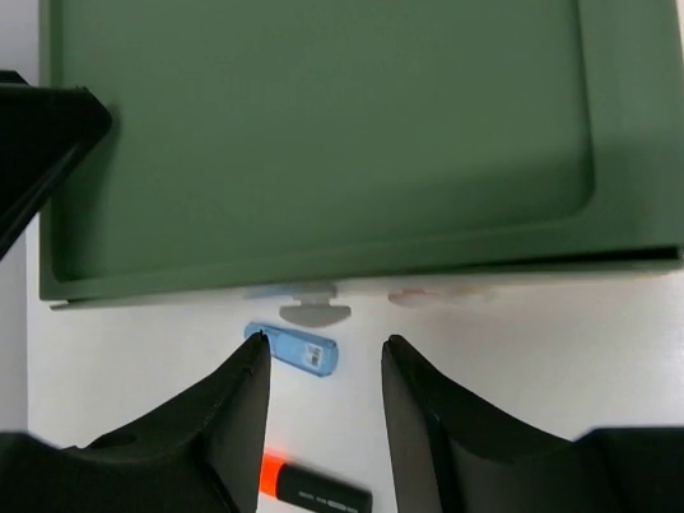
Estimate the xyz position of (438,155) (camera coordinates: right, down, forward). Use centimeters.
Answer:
(1.8, -1.9, 9.7)

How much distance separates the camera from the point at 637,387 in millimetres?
262

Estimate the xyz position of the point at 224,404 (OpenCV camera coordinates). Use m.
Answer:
(-0.021, 0.027, 0.089)

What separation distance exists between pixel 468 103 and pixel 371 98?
21 mm

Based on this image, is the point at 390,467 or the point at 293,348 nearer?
the point at 390,467

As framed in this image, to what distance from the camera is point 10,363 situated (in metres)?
0.654

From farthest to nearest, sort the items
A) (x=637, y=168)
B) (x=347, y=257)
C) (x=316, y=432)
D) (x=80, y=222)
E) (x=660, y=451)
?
(x=316, y=432)
(x=80, y=222)
(x=347, y=257)
(x=637, y=168)
(x=660, y=451)

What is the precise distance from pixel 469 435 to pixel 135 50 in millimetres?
141

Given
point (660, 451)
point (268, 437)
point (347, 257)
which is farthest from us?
point (268, 437)

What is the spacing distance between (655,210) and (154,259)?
0.389 feet

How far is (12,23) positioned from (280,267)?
60.0 cm

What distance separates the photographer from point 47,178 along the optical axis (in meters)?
0.139

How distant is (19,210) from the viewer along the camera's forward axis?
0.134 m

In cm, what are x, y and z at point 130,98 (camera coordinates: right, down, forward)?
(-6.3, -4.7, 14.9)

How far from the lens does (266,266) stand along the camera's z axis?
11.6 centimetres

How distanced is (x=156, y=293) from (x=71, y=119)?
56 millimetres

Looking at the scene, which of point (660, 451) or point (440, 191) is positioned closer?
point (660, 451)

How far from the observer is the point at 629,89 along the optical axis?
7.9cm

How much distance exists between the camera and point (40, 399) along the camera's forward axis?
0.579m

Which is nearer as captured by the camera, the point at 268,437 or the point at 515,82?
the point at 515,82

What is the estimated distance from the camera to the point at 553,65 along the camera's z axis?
86 mm

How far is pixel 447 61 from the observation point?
0.097 metres

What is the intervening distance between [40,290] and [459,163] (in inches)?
5.69
